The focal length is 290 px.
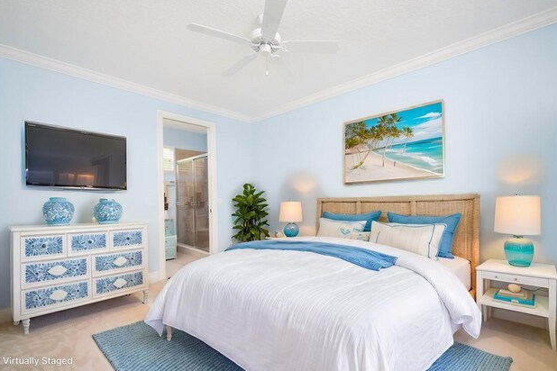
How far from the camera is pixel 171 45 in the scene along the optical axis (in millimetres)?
2779

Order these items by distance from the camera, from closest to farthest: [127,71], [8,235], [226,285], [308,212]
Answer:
[226,285] → [8,235] → [127,71] → [308,212]

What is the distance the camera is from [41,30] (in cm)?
252

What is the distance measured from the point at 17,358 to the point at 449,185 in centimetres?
392

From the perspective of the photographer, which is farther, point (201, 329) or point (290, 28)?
point (290, 28)

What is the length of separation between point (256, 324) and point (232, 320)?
0.72 feet

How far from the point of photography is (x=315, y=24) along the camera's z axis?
2468 millimetres

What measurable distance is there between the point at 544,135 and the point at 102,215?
421 cm

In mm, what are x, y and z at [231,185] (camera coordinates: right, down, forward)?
(-793, -6, 4848)

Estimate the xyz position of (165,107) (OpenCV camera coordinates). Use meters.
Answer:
(-1.59, -1.09, 4.07)

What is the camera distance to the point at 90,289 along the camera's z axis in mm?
2789

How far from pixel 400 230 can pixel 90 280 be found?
3015 mm

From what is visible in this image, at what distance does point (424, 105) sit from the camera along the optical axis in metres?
3.12

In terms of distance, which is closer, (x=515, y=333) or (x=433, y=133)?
(x=515, y=333)

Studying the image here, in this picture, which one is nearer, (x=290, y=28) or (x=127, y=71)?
(x=290, y=28)

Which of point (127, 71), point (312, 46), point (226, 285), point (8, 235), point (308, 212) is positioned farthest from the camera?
point (308, 212)

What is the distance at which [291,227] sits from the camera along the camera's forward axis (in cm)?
404

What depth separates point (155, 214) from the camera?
386 cm

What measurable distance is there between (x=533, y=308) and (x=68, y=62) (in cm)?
476

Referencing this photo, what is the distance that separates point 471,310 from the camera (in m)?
1.81

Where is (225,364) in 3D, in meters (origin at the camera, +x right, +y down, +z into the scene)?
(-0.35, 1.20, 1.93)

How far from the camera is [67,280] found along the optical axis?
2.65m

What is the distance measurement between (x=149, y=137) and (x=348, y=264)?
10.2 feet
